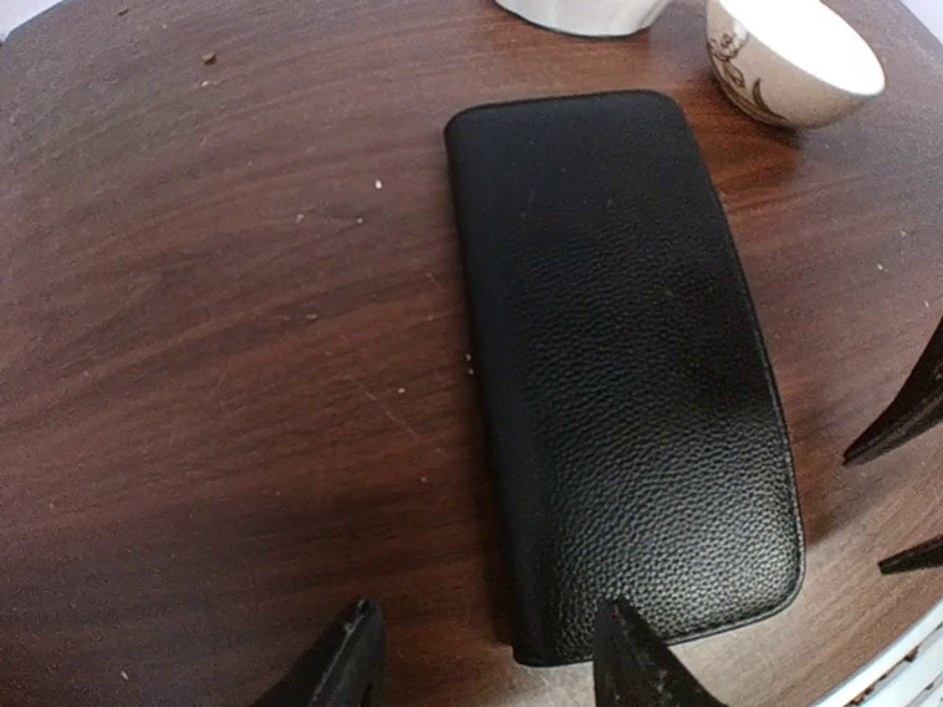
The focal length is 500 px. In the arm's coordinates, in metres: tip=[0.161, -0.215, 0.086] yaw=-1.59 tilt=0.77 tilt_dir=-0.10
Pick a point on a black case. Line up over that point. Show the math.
Black case: at (640, 457)
Going straight down, the gripper lands at: (471, 589)
Error right in the image ≈ 0.051 m
Error up in the image ≈ 0.043 m
Image right, in the arm's axes = (cos(yaw), sin(yaw)) = (cos(-1.59), sin(-1.59)) = (-0.019, -1.000)
Image up, in the arm's axes = (-sin(yaw), cos(yaw)) = (1.000, -0.019)
Move = error right * image right + error up * image up = 0.051 * (-0.019, -1.000) + 0.043 * (1.000, -0.019) = (0.042, -0.052) m
New position = tip + move = (0.161, -0.215) + (0.042, -0.052) = (0.203, -0.267) m
Distance to move = sqrt(0.042^2 + (-0.052)^2) = 0.067 m
Lined up already (within 0.02 m)? 0.067 >= 0.02, so no
